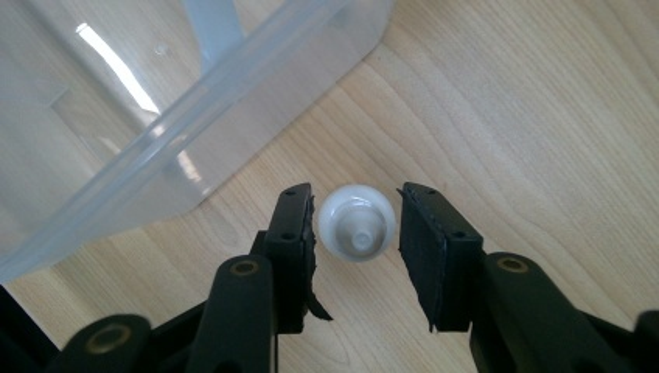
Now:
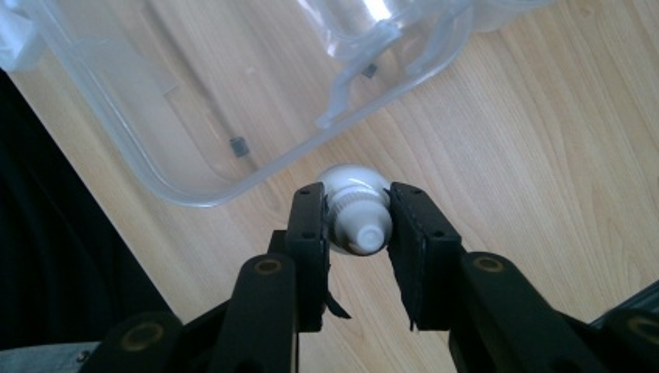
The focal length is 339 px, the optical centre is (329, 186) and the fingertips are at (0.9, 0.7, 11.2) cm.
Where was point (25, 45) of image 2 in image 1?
out of view
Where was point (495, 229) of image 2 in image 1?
[577, 221]
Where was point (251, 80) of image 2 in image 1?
[165, 61]
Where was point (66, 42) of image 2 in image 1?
out of view
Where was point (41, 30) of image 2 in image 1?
out of view
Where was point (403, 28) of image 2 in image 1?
out of view
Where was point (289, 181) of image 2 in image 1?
[245, 198]
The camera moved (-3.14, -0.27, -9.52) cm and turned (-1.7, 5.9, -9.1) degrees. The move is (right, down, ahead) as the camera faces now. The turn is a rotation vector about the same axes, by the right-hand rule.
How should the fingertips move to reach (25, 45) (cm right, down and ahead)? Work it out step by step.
Match in image 1: out of view, so can't triangulate
Depth by eye ~ 18.1 cm
Right of the camera = (x - centre x) * depth / focal length = (25 - 329) * 18.1 / 339 = -16.2 cm
Down from the camera = (y - centre y) * depth / focal length = (45 - 186) * 18.1 / 339 = -7.5 cm
Offset = (right, down, depth) - fingertips = (-16.2, -7.5, 18.1) - (0.9, 0.7, 11.2) = (-17.1, -8.2, 6.9) cm
Would closing now pinch that exact spot? no
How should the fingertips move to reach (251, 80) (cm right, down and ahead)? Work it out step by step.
Match in image 1: (165, 61)
Lens distortion: small
Corrected for the turn = (165, 61) rotated by (1.7, -5.9, 9.1) degrees = (142, 13)
Shift in x = 142 - 251 = -109 px
Pixels from centre = 142 - 329 = -187 px
Depth = (focal length * move right - pixels from centre * move ahead) / shift = (339 * (-3.14) - (-187) * (-9.52)) / (-109) = (-1064.46 - 1780.24) / (-109) = -2844.7 / (-109) = 26.1 cm
Right of the camera = (x - centre x) * depth / focal length = (251 - 329) * 26.1 / 339 = -6.0 cm
Down from the camera = (y - centre y) * depth / focal length = (80 - 186) * 26.1 / 339 = -8.2 cm
Offset = (right, down, depth) - fingertips = (-6.0, -8.2, 26.1) - (0.9, 0.7, 11.2) = (-6.9, -8.9, 14.9) cm
Would closing now pinch that exact spot? no
